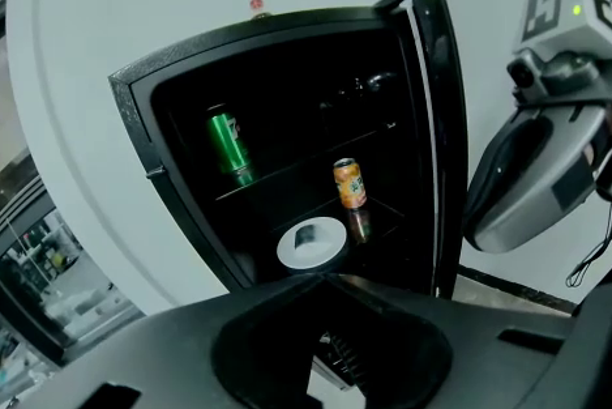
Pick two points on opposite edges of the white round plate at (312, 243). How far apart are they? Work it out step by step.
Physical span ≈ 14.6 cm
Edge pixels: (277, 249), (346, 239)
Span in the image = sqrt((346 - 277)^2 + (249 - 239)^2) = 70 px
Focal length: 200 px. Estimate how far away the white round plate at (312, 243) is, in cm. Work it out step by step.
Depth = focal length * physical span / span in the image = 200 * 14.6 / 70 = 41.7 cm
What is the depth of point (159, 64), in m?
0.138
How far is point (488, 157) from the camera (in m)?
0.126
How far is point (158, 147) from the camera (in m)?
0.159
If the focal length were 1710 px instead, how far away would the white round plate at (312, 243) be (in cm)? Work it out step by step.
Depth = focal length * physical span / span in the image = 1710 * 14.6 / 70 = 356.7 cm
